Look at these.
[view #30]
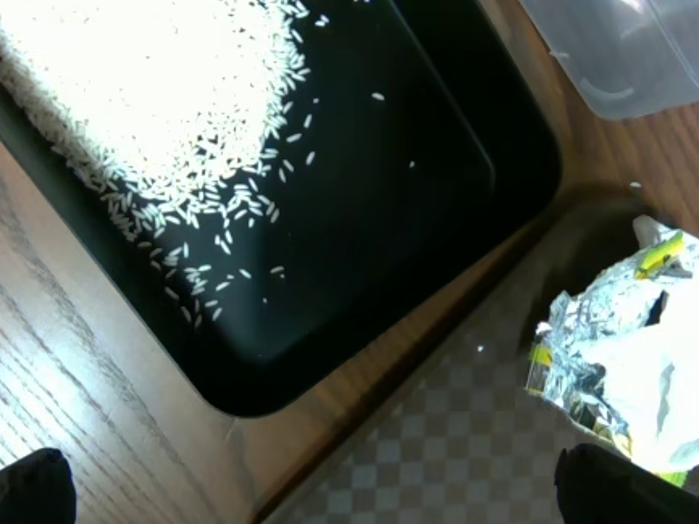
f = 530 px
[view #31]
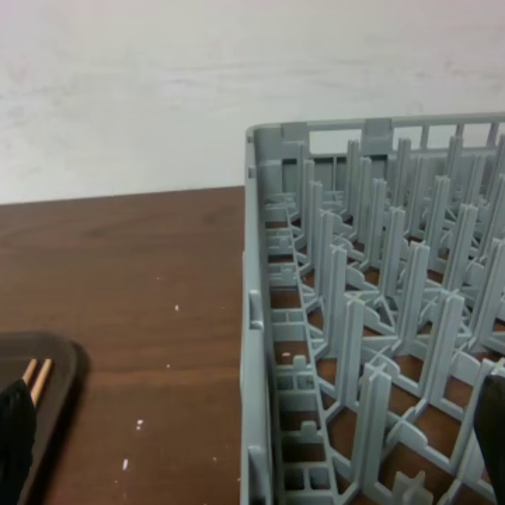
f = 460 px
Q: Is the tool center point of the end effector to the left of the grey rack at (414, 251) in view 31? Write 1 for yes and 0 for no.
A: 1
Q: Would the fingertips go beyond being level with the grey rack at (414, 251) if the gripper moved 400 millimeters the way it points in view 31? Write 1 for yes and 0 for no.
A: 1
